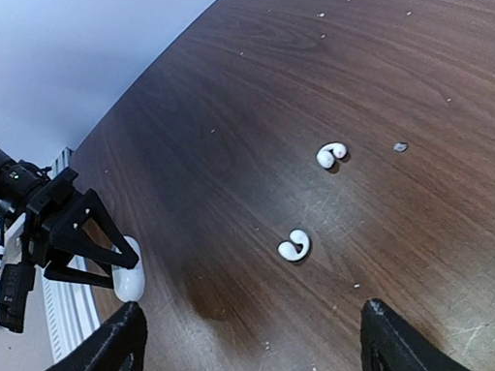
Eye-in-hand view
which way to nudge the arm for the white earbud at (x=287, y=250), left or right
right
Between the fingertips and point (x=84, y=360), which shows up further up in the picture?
In the picture, the fingertips appear further up.
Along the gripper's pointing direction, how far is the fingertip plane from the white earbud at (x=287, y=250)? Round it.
Estimated 6 inches.
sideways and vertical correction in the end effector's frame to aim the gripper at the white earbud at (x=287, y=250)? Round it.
You'd move 1 inch to the right and 4 inches down.
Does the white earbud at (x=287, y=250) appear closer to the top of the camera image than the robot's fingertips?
Yes.
